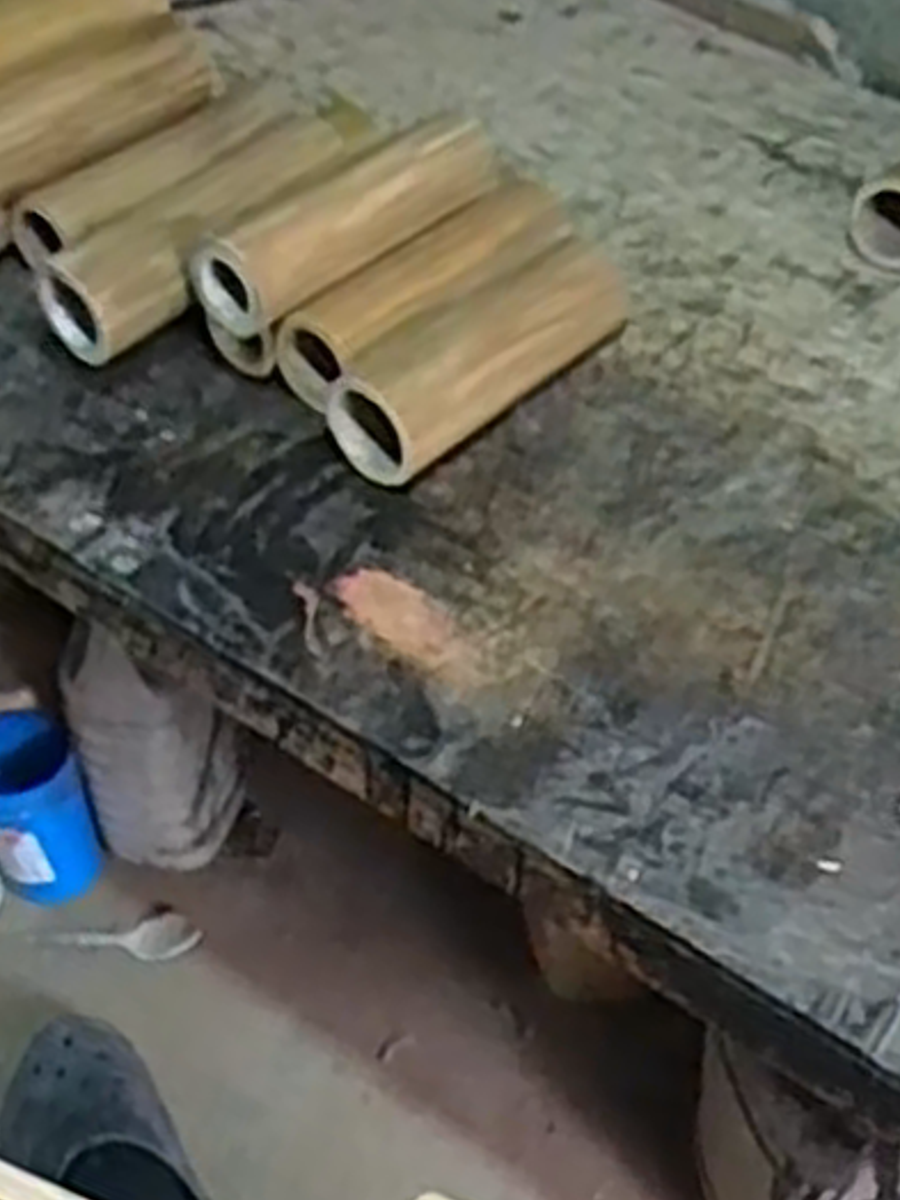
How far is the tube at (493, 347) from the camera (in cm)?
83.8
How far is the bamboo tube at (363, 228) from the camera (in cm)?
83.3
